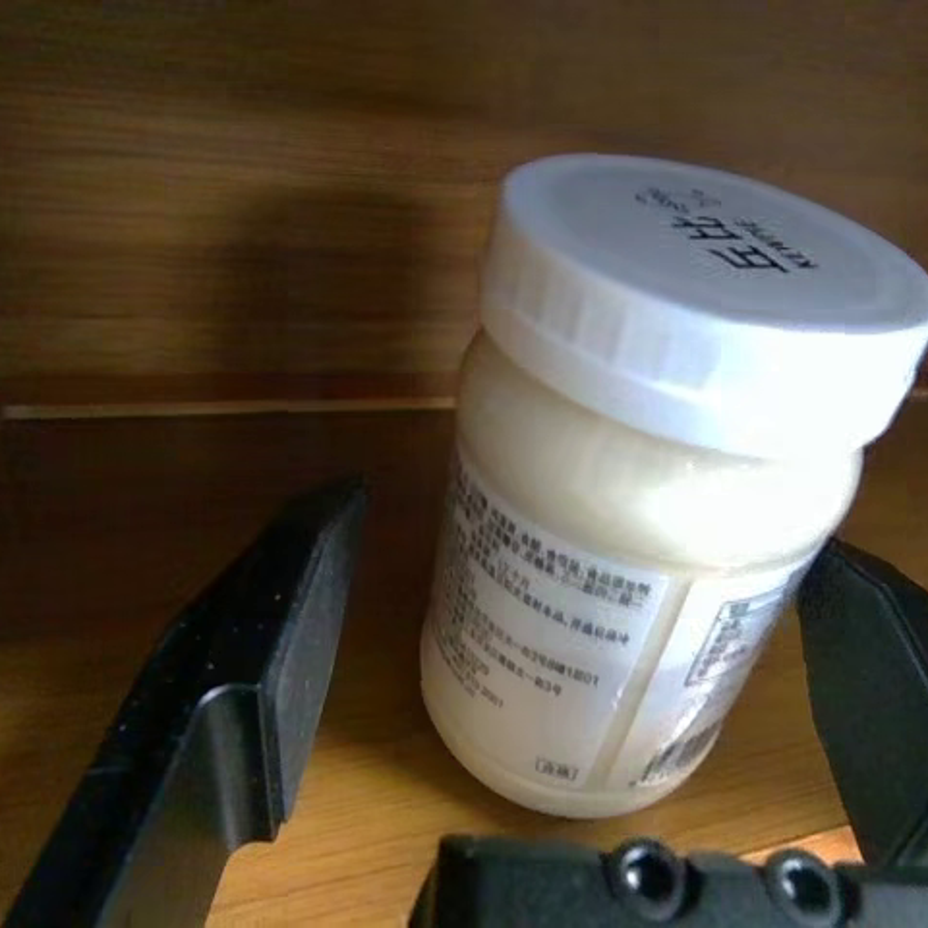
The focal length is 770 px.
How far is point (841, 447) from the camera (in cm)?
8.1
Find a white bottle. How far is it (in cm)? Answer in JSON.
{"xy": [687, 362], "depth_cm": 7.2}
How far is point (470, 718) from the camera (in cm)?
11.0
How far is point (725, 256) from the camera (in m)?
0.080
